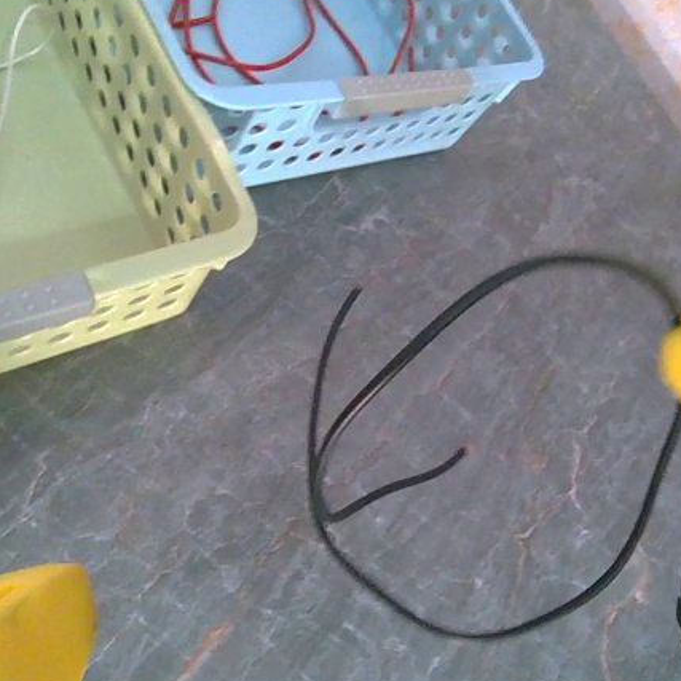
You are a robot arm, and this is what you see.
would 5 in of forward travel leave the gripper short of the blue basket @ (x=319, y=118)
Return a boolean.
true

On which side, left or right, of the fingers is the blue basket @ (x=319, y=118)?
left

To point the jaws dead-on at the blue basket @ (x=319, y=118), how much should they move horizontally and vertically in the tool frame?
left 1.2 in, up 1.8 in

